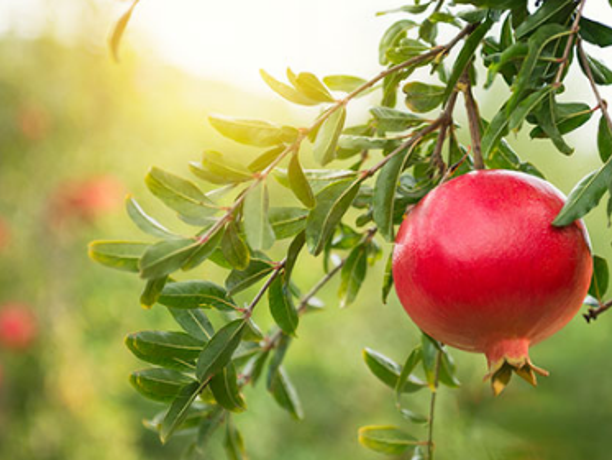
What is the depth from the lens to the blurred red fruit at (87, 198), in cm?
300.8
